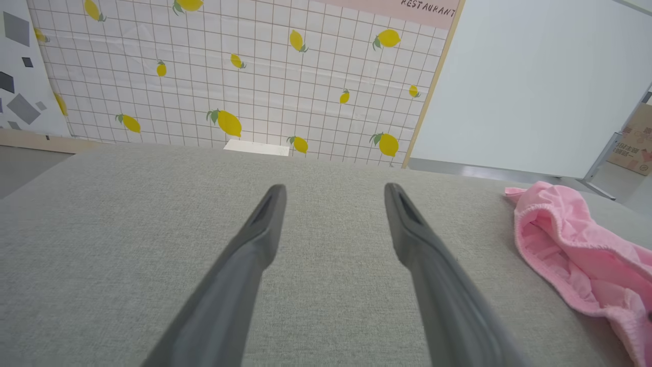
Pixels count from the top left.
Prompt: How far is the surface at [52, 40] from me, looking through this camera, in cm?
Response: Its depth is about 68.6 centimeters.

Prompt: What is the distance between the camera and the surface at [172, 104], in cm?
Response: Roughly 81.6 centimeters.

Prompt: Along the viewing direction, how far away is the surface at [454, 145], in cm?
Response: 113.9 centimeters or so.

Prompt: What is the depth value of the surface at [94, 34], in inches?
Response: Depth: 27.2 inches.

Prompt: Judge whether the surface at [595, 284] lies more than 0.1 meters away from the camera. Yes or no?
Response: yes

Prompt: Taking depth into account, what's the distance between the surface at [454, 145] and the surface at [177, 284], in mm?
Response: ~1209 millimeters

